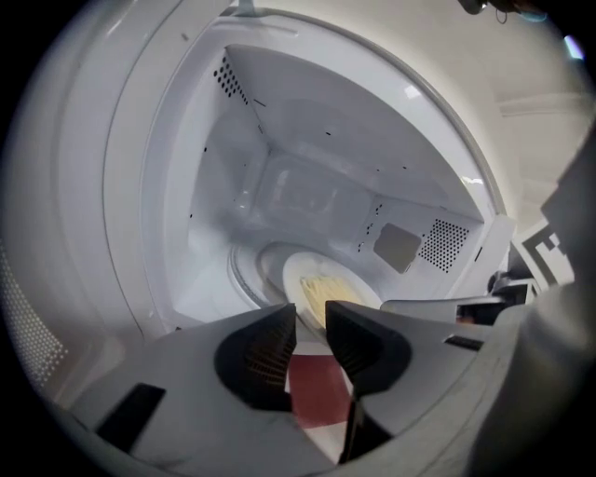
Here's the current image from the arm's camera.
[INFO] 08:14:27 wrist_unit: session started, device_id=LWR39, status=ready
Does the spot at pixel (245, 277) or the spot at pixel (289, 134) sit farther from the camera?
The spot at pixel (289, 134).
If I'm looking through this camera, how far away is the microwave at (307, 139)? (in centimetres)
Around 18.5cm.
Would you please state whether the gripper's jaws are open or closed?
The gripper's jaws appear to be slightly apart, with a narrow gap between their tips.
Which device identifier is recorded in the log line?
The device identifier recorded in the log line is LWR39.
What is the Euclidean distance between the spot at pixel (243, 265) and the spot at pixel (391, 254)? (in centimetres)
Around 24.4cm.
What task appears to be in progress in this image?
A dish of food appears to be being placed into or removed from a microwave.
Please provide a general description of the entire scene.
The image is a wide, rounded view into the white interior of an appliance with perforated vents on its walls. A pale dish holding yellowish, strand-like food rests inside, and two dark-tipped jaws extend from the lower edge. A flat object with a dark red section is visible beneath the jaws.
